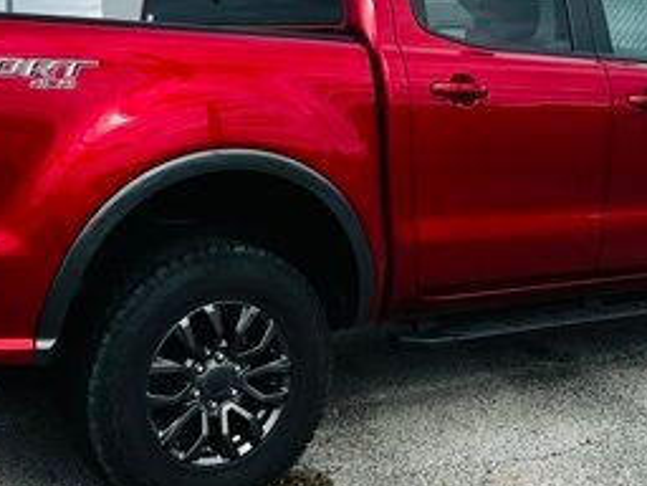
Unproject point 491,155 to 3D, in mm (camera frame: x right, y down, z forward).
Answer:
(570, -297, 3937)

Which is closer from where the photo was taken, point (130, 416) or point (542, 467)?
point (130, 416)

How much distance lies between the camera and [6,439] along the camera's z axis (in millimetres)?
4168

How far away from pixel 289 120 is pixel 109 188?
0.61 meters

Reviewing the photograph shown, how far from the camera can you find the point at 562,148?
4.13 metres

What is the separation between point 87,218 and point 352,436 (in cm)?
151

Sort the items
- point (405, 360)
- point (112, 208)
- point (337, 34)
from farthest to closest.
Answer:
point (405, 360), point (337, 34), point (112, 208)

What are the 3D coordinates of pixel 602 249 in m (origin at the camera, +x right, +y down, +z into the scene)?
(1.05, 0.02, 4.36)

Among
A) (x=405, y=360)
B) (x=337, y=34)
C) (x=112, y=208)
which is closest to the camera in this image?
(x=112, y=208)

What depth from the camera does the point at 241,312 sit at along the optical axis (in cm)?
342

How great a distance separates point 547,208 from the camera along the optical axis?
163 inches

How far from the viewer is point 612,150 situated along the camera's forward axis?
4.28m

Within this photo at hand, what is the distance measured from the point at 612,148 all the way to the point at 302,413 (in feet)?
5.24

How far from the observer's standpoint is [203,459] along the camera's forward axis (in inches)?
136

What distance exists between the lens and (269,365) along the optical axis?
3481 millimetres

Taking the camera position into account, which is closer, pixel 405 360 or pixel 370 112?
pixel 370 112

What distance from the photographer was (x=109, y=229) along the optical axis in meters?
3.17

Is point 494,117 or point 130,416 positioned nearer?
point 130,416

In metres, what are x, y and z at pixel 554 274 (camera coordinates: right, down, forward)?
(0.85, 0.11, 4.28)

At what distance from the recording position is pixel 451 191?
12.7 ft

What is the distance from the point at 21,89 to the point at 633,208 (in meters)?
2.43

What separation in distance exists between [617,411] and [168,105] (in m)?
2.29

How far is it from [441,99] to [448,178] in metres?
0.26
